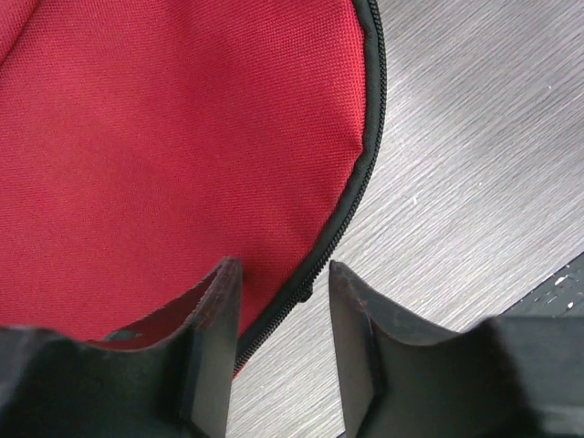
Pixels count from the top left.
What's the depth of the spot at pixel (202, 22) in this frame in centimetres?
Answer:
15
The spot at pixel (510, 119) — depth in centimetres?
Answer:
24
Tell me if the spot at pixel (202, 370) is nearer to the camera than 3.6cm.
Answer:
No
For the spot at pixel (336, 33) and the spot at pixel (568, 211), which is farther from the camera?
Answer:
spot at pixel (568, 211)
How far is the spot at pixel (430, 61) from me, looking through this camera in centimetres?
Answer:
22
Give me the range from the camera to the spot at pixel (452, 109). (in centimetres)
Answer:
23
